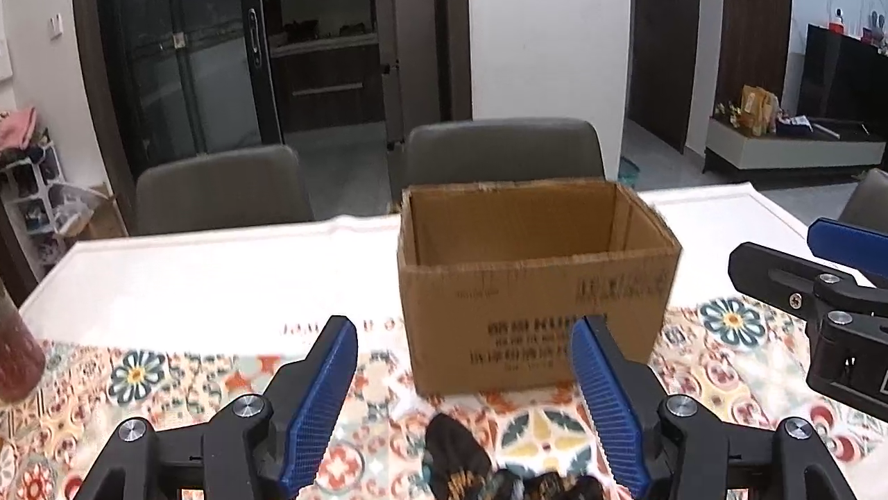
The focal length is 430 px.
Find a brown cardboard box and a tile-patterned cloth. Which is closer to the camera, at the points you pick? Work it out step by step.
Brown cardboard box: at (501, 267), depth ≈ 30.9 cm
Tile-patterned cloth: at (737, 354), depth ≈ 38.9 cm
Comparison: 30.9 < 38.9
Closer: brown cardboard box
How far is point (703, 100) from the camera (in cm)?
248.1
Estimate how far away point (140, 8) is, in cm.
117.1
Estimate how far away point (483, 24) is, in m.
1.321
